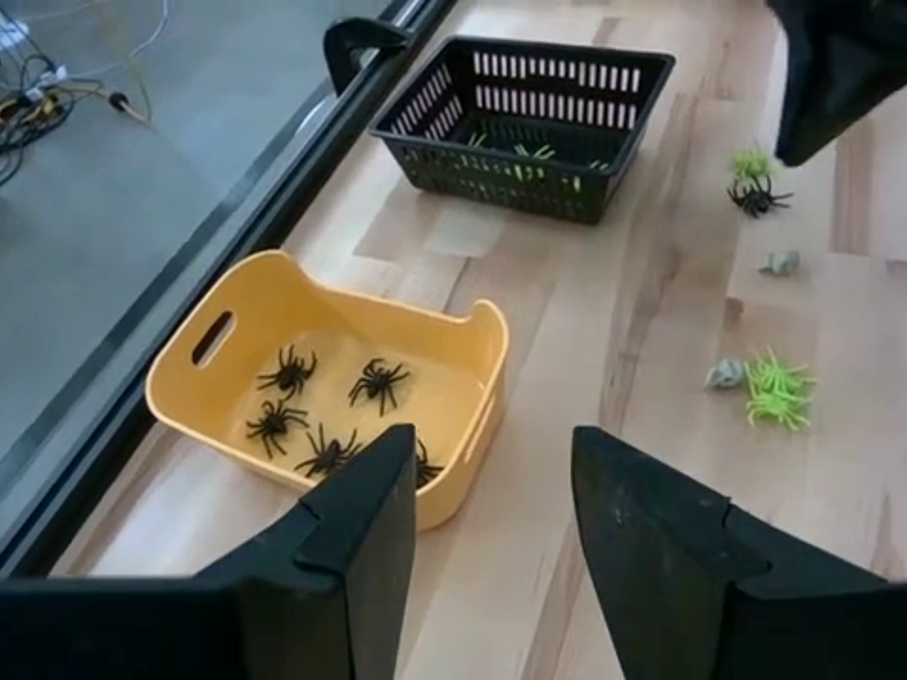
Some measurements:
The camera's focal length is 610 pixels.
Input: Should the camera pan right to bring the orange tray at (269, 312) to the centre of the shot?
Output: No.
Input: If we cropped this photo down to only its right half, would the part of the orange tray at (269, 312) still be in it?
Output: No.
